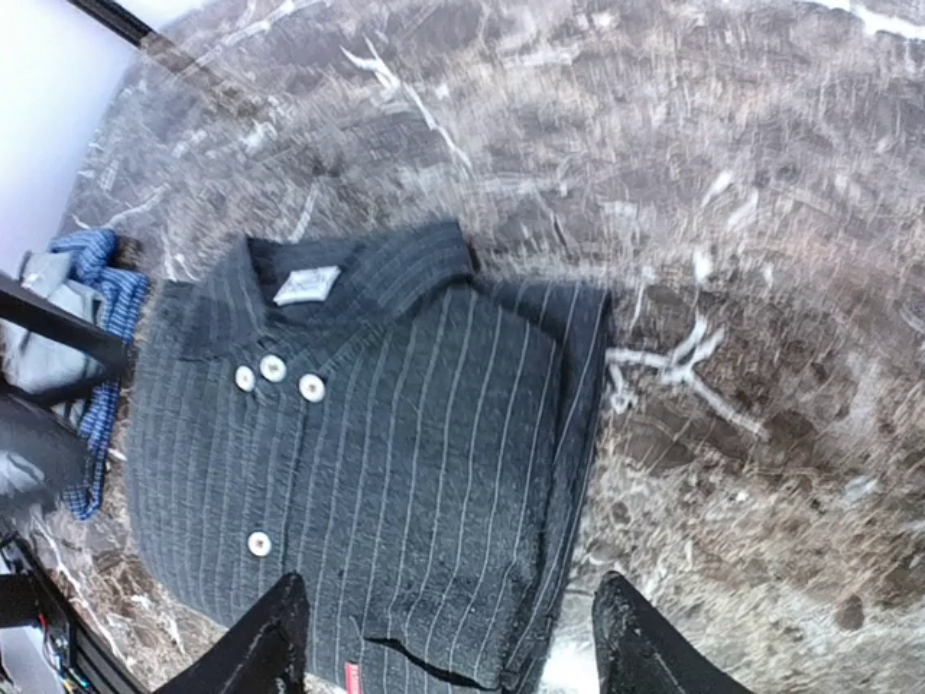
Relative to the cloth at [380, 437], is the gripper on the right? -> yes
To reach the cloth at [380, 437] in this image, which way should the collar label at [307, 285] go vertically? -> down
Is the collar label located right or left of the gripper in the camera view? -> left
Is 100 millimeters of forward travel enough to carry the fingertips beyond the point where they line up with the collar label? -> no
